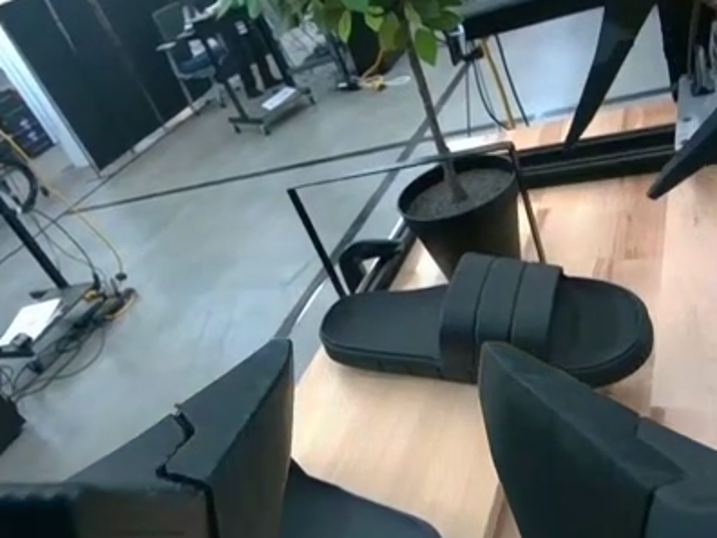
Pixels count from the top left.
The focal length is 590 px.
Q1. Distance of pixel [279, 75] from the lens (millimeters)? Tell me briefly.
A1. Looking through the camera, pixel [279, 75] is about 4839 millimeters away.

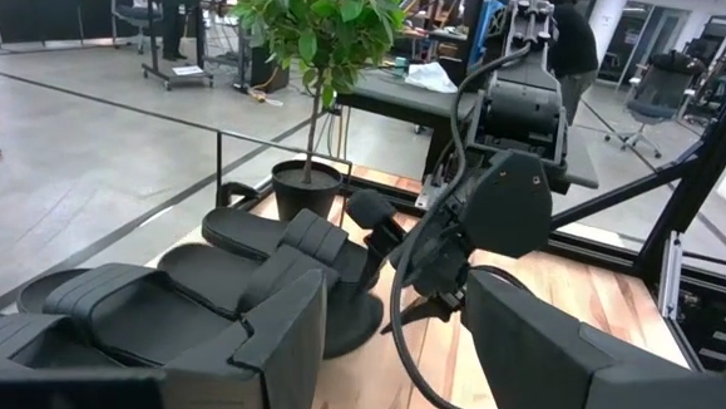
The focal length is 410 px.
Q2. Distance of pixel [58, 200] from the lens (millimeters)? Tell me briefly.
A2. Looking through the camera, pixel [58, 200] is about 2112 millimeters away.

